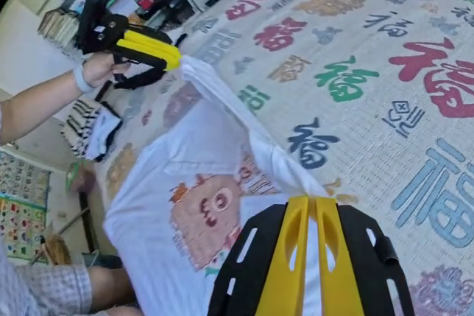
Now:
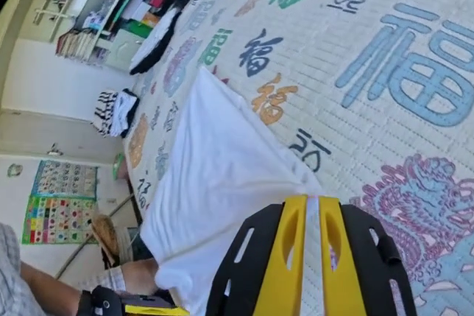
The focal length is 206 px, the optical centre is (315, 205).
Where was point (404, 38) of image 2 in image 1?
[441, 175]
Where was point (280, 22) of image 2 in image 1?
[334, 117]
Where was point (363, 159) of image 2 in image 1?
[410, 267]
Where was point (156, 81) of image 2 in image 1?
[151, 110]
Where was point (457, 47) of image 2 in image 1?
[473, 188]
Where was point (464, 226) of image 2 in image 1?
[463, 306]
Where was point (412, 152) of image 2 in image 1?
[439, 264]
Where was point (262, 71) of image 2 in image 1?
[319, 169]
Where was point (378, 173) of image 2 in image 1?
[419, 277]
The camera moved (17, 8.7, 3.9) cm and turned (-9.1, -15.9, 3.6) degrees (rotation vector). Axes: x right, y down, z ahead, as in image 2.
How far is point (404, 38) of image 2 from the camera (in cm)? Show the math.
Match in image 1: (441, 175)
Lens distortion: too large to triangulate
Depth ≈ 18.1 cm
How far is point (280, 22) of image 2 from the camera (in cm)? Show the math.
Match in image 1: (334, 117)
Lens distortion: too large to triangulate
Depth ≈ 26.0 cm
